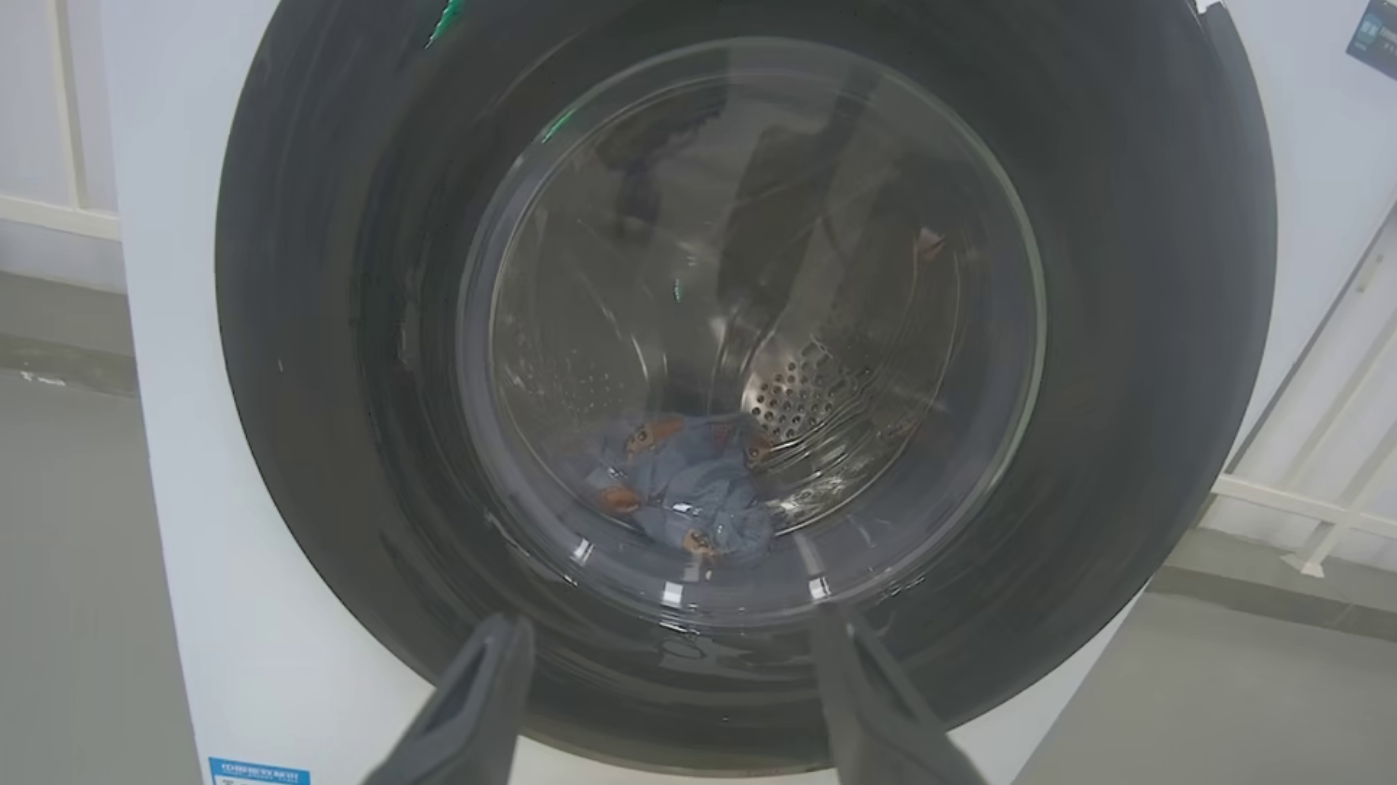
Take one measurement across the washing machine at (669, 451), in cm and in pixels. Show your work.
Actual span ≈ 52.9 cm
Endpoints: (149, 451), (1228, 451)
Apparent span = 1228 − 149 = 1079 px
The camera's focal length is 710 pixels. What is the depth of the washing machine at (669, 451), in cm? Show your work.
Depth = focal length × actual span / apparent span = 710 × 52.9 / 1079 = 34.8 cm
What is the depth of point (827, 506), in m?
0.438
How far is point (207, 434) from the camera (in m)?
0.345
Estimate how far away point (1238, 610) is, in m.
1.279
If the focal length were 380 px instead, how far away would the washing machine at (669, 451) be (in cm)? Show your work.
Depth = focal length × actual span / apparent span = 380 × 52.9 / 1079 = 18.6 cm
